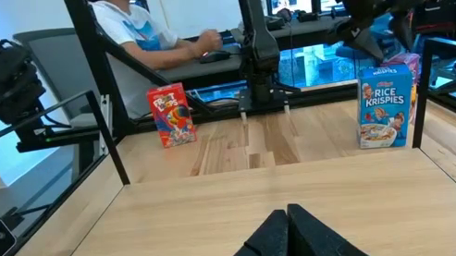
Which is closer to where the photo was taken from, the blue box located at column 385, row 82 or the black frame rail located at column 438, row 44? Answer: The black frame rail.
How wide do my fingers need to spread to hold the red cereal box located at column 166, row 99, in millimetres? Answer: 74 millimetres.
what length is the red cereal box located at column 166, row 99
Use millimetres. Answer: 125 millimetres.
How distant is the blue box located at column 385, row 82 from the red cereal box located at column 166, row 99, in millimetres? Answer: 408 millimetres.
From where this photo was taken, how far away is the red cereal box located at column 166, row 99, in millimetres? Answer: 609 millimetres.
